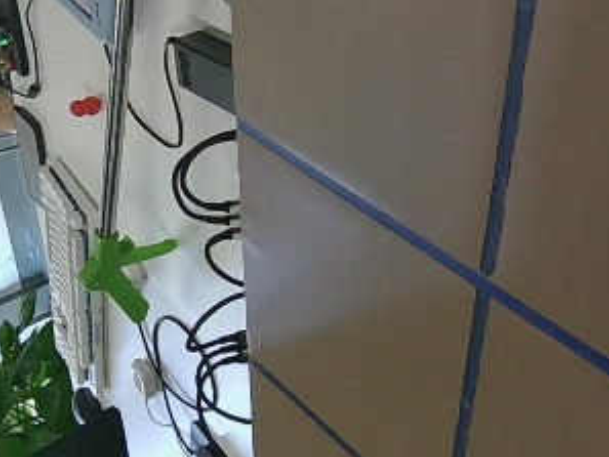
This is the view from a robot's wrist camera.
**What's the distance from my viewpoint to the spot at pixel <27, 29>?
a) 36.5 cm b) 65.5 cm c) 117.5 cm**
c

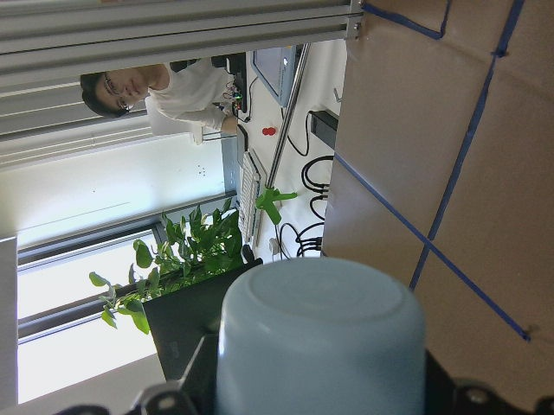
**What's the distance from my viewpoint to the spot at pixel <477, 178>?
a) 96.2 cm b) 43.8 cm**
b

